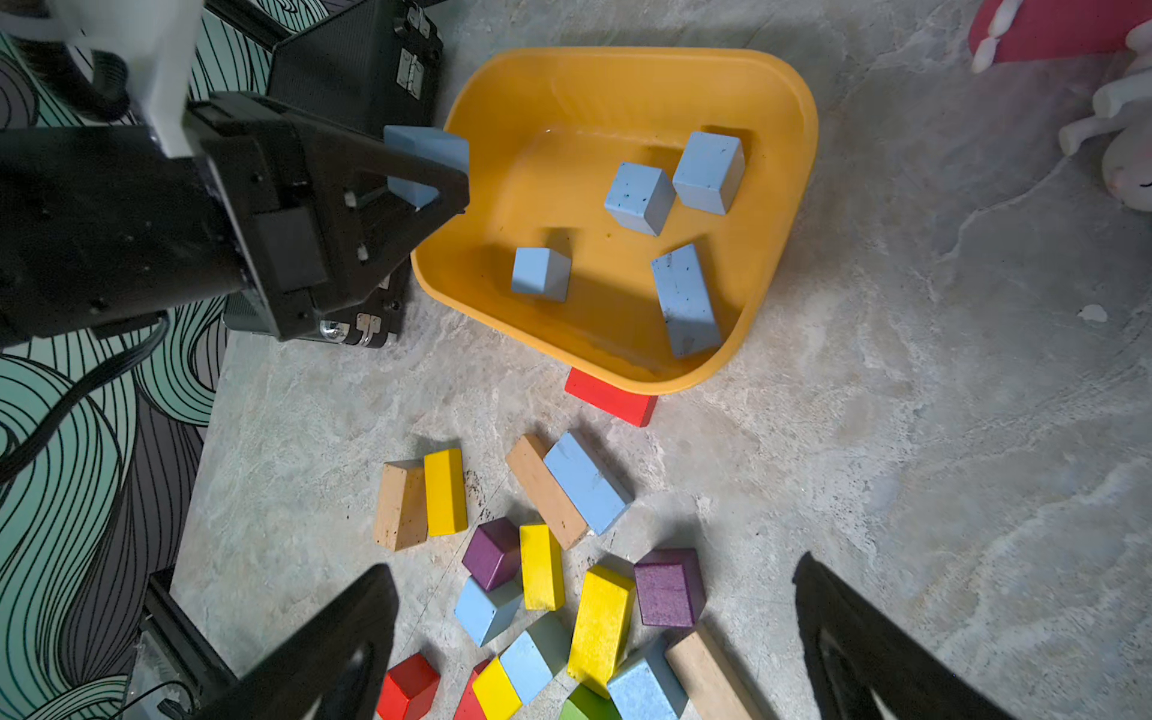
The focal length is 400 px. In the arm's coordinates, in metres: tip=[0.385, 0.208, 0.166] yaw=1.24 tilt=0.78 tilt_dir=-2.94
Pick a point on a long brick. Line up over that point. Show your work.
Long brick: pixel (687, 300)
Where the gripper would land: (713, 500)
Offset right in the image ≈ -0.005 m
Offset up in the image ≈ 0.108 m
Image right, in the arm's axes = (cos(yaw), sin(yaw)) = (cos(1.24), sin(1.24)) = (0.325, 0.946)
Image up, in the arm's axes = (-sin(yaw), cos(yaw)) = (-0.946, 0.325)
Move = offset right × image right + offset up × image up = -0.005 × (0.325, 0.946) + 0.108 × (-0.946, 0.325) = (-0.104, 0.030) m
New position = tip + move = (0.385, 0.208) + (-0.104, 0.030) = (0.281, 0.238) m
Distance to move = √((-0.104)² + 0.030²) = 0.108 m
Lined up before moving (within 0.02 m)? 0.108 ≥ 0.02, so no
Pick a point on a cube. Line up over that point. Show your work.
Cube: pixel (641, 196)
Where the gripper would land: (713, 500)
Offset right in the image ≈ -0.027 m
Offset up in the image ≈ 0.167 m
Image right, in the arm's axes = (cos(yaw), sin(yaw)) = (cos(1.24), sin(1.24)) = (0.325, 0.946)
Image up, in the arm's axes = (-sin(yaw), cos(yaw)) = (-0.946, 0.325)
Move = offset right × image right + offset up × image up = -0.027 × (0.325, 0.946) + 0.167 × (-0.946, 0.325) = (-0.167, 0.029) m
New position = tip + move = (0.385, 0.208) + (-0.167, 0.029) = (0.218, 0.237) m
Distance to move = √((-0.167)² + 0.029²) = 0.169 m
Lined up before moving (within 0.02 m)? 0.169 ≥ 0.02, so no
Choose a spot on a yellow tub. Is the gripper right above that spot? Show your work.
Yellow tub: pixel (803, 123)
Where the gripper would land: (713, 500)
Offset right in the image ≈ 0.060 m
Offset up in the image ≈ 0.165 m
Image right, in the arm's axes = (cos(yaw), sin(yaw)) = (cos(1.24), sin(1.24)) = (0.325, 0.946)
Image up, in the arm's axes = (-sin(yaw), cos(yaw)) = (-0.946, 0.325)
Move = offset right × image right + offset up × image up = 0.060 × (0.325, 0.946) + 0.165 × (-0.946, 0.325) = (-0.137, 0.110) m
New position = tip + move = (0.385, 0.208) + (-0.137, 0.110) = (0.248, 0.318) m
Distance to move = √((-0.137)² + 0.110²) = 0.176 m
Lined up (within 0.02 m)? 0.176 ≥ 0.02, so no
